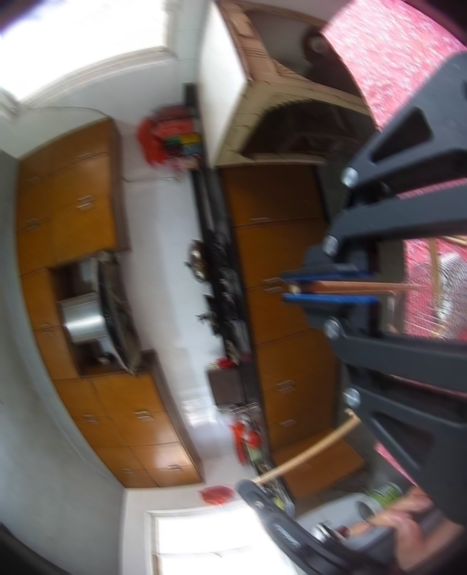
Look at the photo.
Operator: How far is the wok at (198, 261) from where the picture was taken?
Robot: Around 1.44 m.
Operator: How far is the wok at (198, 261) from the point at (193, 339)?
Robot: roughly 0.76 m
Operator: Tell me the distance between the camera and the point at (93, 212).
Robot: About 1.23 m from the camera.
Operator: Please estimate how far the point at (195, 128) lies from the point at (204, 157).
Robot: Just about 0.27 m.
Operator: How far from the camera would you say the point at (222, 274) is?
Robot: Looks like 1.54 m.
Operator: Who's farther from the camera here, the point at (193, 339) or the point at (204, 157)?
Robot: The point at (193, 339) is farther.
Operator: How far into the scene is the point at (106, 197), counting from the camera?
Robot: That's 1.24 m.
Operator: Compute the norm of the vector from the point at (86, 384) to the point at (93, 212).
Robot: Best guess: 1.31 m.
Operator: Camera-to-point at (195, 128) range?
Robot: The depth is 1.33 m.
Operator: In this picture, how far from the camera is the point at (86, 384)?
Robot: I'd say 1.34 m.
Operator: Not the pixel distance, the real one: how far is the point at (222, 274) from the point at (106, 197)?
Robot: Around 0.99 m, point to point.
